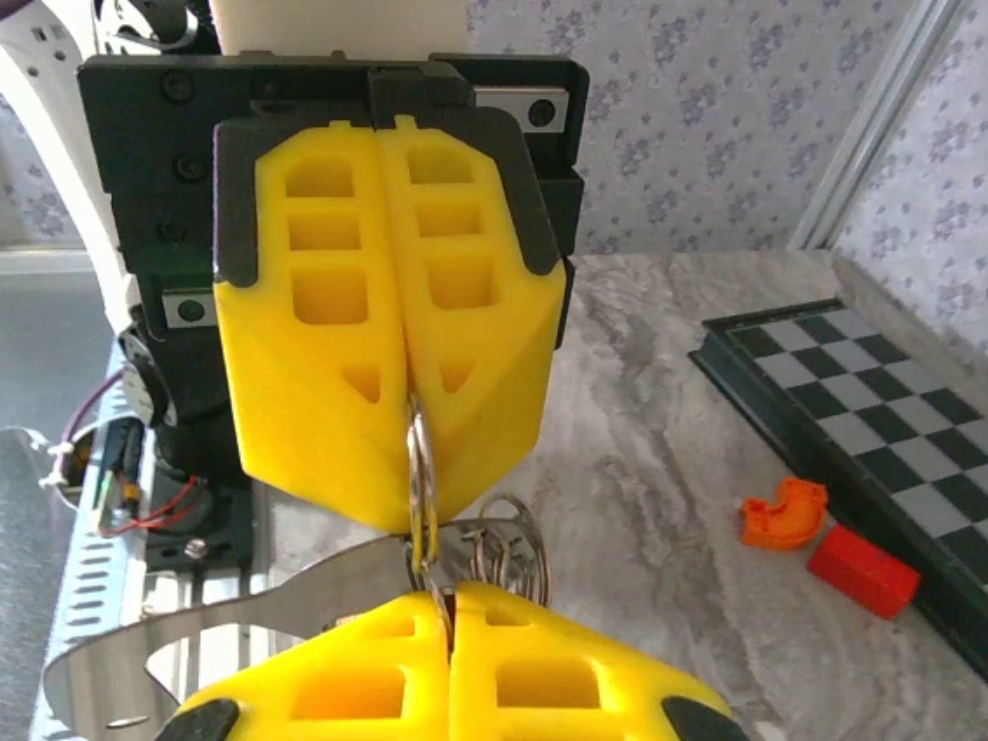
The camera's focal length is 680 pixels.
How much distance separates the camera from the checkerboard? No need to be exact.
Around 22 inches.
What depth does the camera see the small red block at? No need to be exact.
It's roughly 18 inches from the lens.
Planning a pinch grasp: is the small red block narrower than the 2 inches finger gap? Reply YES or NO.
YES
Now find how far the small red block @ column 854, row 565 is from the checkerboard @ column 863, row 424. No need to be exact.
My estimate is 6 inches.
